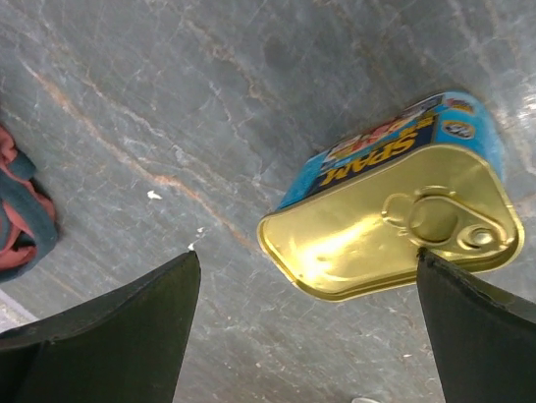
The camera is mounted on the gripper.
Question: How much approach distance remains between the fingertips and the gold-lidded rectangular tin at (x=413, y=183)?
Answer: 0.9cm.

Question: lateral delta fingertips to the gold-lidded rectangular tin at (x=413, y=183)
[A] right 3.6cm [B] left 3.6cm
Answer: A

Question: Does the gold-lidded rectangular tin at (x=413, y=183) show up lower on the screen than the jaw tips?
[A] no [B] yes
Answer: A

